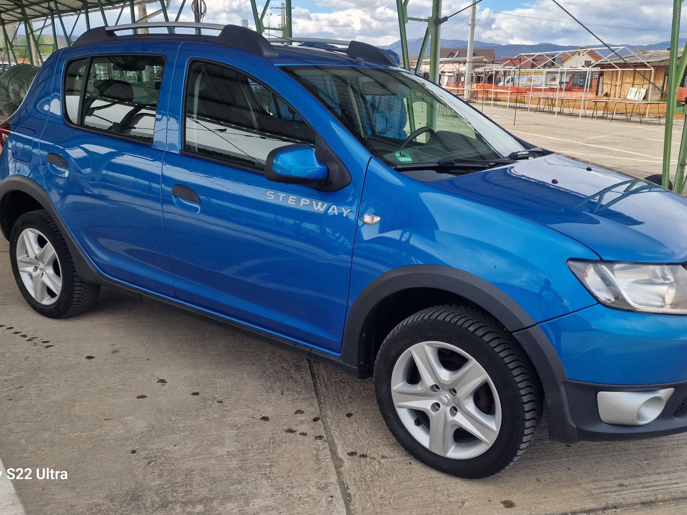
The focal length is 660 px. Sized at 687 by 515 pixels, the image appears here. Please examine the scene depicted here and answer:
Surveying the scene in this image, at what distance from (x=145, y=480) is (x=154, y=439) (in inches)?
11.5

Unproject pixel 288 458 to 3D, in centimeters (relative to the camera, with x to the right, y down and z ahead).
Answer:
(-22, 82, 270)

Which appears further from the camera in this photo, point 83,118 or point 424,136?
point 83,118

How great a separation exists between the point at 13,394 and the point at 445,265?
2.20m

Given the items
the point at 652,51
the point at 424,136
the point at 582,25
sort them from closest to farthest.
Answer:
the point at 424,136 < the point at 582,25 < the point at 652,51

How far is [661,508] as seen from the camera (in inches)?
93.5

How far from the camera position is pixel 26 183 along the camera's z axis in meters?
3.86

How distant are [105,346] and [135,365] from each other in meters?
0.34

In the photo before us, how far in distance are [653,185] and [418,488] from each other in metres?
1.75

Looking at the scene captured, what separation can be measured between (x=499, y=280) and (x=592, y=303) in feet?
1.03

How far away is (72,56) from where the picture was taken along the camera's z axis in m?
3.80

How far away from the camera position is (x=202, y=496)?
247cm

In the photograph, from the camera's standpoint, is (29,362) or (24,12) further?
(24,12)

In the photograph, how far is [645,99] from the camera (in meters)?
29.3

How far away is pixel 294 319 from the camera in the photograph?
2858 mm

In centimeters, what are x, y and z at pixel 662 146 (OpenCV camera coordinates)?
(757, -264, 1519)

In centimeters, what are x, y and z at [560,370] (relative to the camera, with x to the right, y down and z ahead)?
(73, 38, 218)

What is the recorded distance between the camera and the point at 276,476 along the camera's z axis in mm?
2585

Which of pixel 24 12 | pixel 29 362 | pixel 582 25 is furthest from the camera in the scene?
pixel 24 12

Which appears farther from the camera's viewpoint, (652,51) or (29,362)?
(652,51)

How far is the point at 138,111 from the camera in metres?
3.34

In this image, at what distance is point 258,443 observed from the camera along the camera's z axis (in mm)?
2812

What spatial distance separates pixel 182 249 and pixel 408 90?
4.58 ft
